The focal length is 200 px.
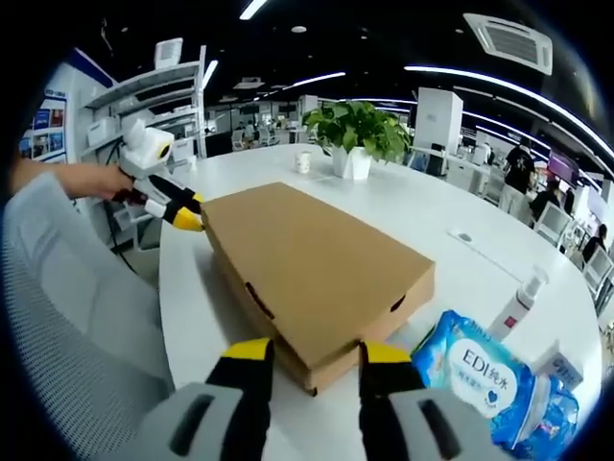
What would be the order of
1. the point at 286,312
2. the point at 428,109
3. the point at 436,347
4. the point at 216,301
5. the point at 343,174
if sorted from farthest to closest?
the point at 428,109 → the point at 343,174 → the point at 216,301 → the point at 436,347 → the point at 286,312

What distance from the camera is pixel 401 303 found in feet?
0.422

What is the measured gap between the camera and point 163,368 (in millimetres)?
163

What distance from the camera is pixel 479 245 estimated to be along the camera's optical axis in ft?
1.217

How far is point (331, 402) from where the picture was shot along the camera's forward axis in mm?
148

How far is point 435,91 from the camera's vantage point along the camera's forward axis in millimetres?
3224

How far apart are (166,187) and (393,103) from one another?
6778mm

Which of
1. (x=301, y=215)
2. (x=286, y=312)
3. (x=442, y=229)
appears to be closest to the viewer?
(x=286, y=312)

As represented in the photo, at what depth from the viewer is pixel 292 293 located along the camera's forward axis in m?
0.128

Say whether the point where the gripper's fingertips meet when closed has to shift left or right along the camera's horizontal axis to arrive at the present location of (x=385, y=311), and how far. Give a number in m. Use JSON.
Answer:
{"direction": "right", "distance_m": 0.032}

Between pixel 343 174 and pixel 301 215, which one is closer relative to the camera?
pixel 301 215

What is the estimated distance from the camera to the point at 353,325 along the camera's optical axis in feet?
0.357

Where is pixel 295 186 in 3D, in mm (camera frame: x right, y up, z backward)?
(-62, 191, -620)

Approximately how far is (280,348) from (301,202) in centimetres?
17.6

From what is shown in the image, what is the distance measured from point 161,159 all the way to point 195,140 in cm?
219.9

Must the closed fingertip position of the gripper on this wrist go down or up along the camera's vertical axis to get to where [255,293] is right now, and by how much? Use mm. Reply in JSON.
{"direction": "up", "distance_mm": 24}

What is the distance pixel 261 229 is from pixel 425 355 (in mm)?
198

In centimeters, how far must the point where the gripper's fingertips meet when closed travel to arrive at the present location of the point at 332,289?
2.8

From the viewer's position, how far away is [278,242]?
0.175m

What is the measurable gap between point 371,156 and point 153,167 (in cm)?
60.9

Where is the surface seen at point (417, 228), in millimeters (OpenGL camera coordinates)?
(235, 44, -423)

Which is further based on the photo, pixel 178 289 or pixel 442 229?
pixel 442 229

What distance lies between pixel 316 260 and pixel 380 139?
1.954ft

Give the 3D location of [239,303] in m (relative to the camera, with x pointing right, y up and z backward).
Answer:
(-0.099, -0.074, -0.244)

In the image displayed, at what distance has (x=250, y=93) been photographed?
192.50 inches

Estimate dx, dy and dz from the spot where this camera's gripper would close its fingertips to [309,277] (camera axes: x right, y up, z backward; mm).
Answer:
(-16, 34, -13)

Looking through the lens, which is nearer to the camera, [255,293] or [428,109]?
[255,293]
